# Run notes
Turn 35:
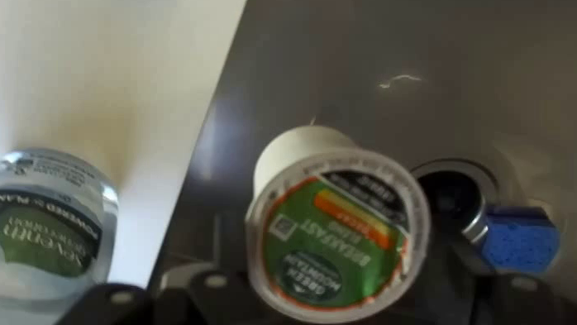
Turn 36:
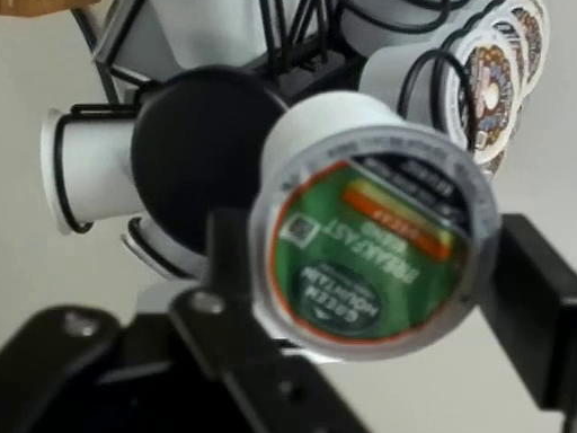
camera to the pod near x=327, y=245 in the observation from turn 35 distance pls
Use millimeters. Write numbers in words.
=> one hundred fifty-nine millimetres
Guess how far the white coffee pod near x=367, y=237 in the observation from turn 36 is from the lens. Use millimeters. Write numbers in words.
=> one hundred sixty millimetres
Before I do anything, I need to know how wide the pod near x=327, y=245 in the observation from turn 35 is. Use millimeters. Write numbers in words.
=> forty-nine millimetres
